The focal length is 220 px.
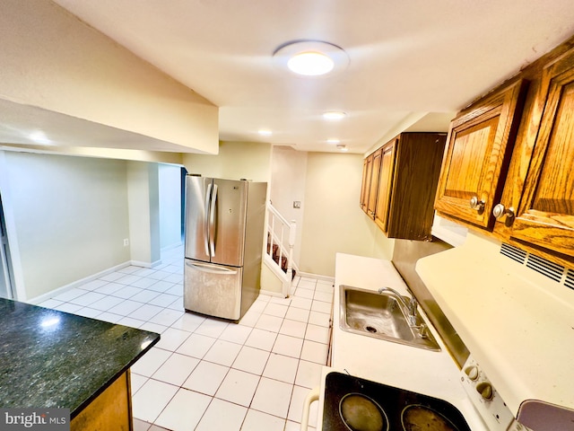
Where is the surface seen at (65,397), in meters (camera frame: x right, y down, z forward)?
(-0.80, 0.65, 0.80)

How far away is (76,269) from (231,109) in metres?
3.46

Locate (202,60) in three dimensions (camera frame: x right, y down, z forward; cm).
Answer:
(-30, -55, 80)

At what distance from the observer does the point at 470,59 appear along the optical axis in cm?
69

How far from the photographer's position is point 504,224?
675 millimetres

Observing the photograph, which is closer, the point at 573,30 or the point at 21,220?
the point at 573,30

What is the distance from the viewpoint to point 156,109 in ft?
3.03

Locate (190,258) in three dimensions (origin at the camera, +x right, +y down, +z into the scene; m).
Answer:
(-1.16, 0.51, 2.68)

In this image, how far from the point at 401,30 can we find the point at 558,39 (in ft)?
1.32

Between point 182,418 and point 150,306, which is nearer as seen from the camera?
point 182,418

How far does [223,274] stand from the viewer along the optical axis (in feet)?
8.52

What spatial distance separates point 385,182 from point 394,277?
1.04m

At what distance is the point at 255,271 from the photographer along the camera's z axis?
307 cm

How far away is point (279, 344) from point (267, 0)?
8.69 feet

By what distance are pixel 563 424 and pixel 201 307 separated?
287 centimetres

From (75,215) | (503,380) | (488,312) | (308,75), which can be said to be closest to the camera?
(503,380)

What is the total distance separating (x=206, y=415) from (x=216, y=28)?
225cm

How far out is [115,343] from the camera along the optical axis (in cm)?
106

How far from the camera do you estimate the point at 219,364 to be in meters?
2.07

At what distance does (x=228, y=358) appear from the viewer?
2.14m

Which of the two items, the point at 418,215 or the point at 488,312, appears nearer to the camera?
the point at 488,312

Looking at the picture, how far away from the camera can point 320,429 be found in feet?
2.70

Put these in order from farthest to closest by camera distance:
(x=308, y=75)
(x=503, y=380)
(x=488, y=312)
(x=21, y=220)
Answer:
(x=21, y=220) > (x=308, y=75) > (x=488, y=312) > (x=503, y=380)
